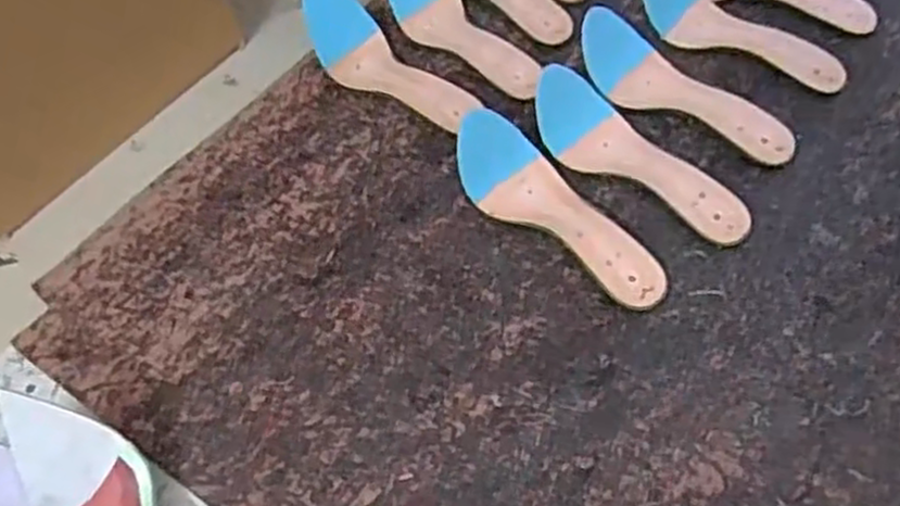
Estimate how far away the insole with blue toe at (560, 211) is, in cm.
66.4
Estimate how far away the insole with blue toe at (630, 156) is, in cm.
69.0
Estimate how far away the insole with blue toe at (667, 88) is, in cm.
72.7
